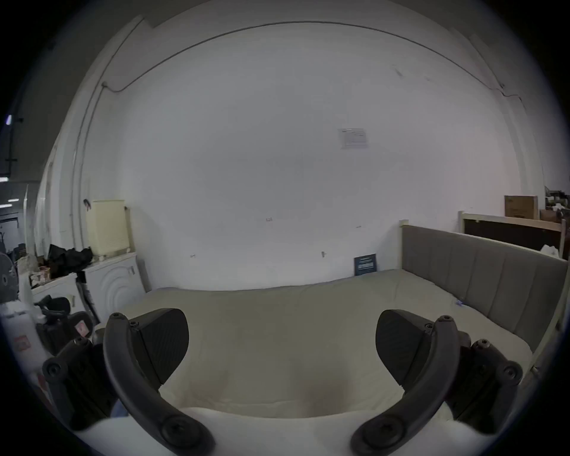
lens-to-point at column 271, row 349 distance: 53.4 cm
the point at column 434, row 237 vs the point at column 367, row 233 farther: the point at column 367, row 233
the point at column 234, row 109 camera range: 104.3 cm
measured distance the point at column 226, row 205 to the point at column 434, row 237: 127.3 cm
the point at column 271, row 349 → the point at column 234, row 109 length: 148.9 cm
